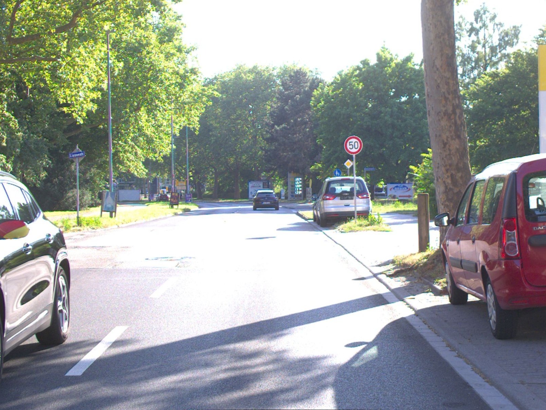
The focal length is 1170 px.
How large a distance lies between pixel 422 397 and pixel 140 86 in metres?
63.8

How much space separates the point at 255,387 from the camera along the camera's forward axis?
8.41 m

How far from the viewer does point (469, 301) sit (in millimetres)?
13371

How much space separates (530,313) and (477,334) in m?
0.71

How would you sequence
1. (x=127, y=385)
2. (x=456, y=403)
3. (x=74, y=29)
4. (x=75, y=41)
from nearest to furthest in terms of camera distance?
(x=456, y=403) → (x=127, y=385) → (x=74, y=29) → (x=75, y=41)

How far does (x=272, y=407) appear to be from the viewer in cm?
772

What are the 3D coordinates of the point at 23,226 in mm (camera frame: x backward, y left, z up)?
(-9146, 1950, -167)

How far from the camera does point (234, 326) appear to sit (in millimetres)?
12051

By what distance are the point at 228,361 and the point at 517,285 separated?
2.59 metres

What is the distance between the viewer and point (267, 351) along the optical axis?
33.6 feet

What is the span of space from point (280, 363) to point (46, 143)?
185 ft

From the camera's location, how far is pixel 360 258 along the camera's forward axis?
2242 centimetres

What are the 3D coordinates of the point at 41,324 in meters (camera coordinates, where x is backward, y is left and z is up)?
(-9.60, 1.89, -0.97)

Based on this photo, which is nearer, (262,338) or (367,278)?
(262,338)

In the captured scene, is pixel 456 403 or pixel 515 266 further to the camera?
pixel 515 266

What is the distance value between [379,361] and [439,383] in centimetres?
113

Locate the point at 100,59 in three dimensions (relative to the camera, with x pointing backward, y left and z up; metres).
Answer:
(-47.53, 7.00, 5.85)

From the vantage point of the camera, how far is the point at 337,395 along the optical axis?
325 inches

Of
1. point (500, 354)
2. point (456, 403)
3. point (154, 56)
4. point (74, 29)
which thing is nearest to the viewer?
point (456, 403)

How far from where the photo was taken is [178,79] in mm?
73338

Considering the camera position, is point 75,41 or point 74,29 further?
point 75,41

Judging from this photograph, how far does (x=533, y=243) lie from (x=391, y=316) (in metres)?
3.09

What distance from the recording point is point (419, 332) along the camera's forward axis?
37.1 ft
